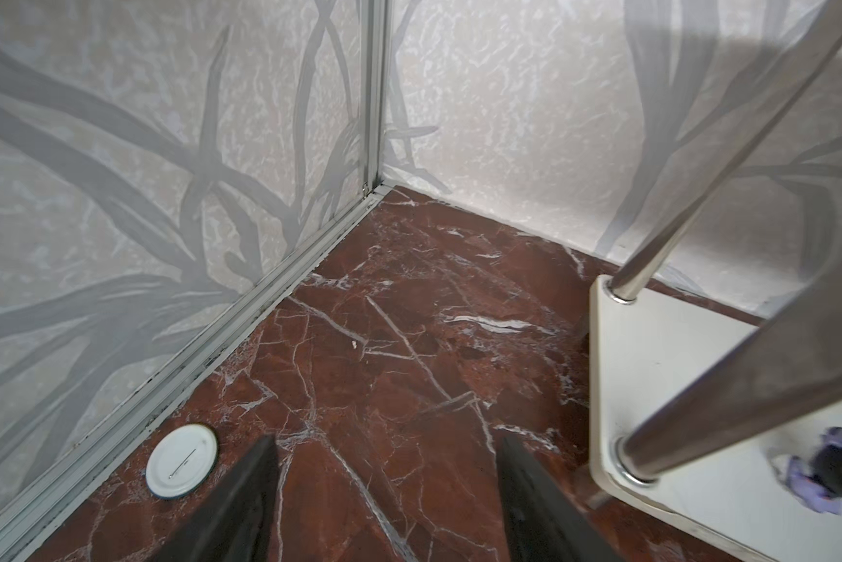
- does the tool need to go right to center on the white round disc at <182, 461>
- no
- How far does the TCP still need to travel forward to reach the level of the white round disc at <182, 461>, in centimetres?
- Roughly 9.6 cm.
